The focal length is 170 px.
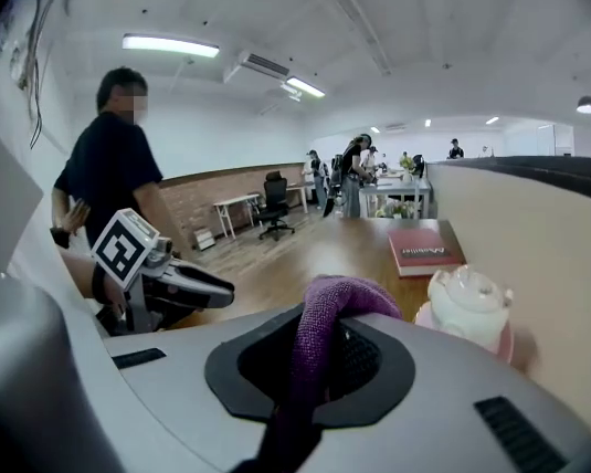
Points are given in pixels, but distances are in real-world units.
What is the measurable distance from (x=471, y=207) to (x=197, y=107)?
404.2 centimetres

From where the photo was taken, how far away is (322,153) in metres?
4.752

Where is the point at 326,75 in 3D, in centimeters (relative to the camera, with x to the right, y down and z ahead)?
(60.4, -368.6, 276.6)

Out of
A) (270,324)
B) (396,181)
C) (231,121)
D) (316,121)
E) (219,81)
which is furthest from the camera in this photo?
(316,121)

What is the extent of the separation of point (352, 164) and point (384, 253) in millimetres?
1635

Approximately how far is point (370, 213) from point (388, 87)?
356.7cm

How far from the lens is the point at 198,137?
105.35 inches

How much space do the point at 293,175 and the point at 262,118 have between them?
1.795 metres

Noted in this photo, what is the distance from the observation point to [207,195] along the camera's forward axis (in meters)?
3.087

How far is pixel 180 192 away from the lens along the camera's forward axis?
8.876ft

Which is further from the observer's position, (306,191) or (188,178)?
(306,191)

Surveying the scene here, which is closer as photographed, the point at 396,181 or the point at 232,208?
the point at 396,181

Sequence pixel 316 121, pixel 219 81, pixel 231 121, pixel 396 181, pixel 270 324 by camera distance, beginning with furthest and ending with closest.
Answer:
pixel 316 121 → pixel 231 121 → pixel 219 81 → pixel 396 181 → pixel 270 324

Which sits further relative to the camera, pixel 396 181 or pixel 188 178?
pixel 188 178

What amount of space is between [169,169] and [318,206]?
3.826m

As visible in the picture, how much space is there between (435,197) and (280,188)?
2.420 metres

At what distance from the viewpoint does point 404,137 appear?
11.647 ft

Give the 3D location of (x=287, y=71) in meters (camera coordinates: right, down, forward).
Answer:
(-0.225, -2.805, 2.071)

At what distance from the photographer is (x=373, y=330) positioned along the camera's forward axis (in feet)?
0.227

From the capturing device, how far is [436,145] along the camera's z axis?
121.88 inches

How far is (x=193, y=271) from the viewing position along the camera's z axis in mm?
252

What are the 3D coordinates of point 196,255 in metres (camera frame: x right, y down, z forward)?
(-1.791, 0.367, 2.817)

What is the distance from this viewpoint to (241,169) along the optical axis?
351.7 cm
